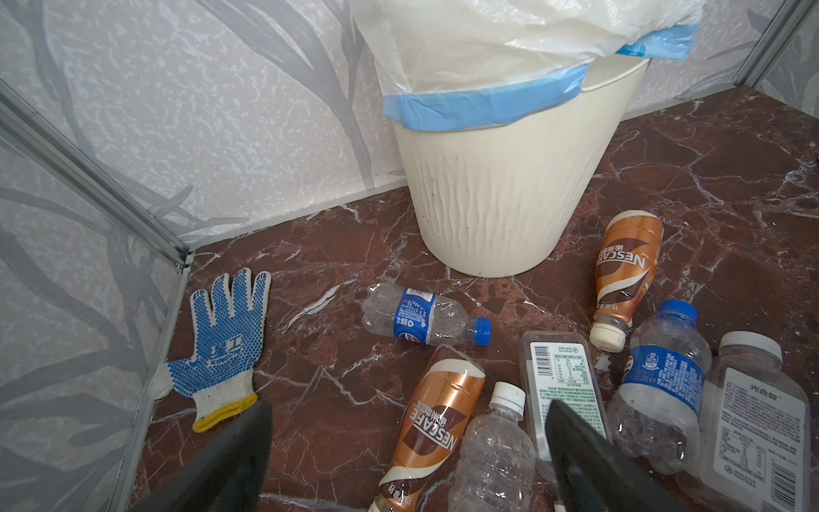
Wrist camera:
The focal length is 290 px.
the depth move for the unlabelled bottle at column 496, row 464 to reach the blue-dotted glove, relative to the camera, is farther
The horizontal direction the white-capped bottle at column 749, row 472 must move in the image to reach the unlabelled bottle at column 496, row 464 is left.
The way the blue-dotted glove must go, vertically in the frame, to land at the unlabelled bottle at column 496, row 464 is down.
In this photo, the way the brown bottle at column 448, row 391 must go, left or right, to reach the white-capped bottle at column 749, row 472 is right.
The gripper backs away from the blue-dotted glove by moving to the right.
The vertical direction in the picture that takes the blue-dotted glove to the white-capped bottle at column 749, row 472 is down.
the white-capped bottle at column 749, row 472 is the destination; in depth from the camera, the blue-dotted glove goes closer
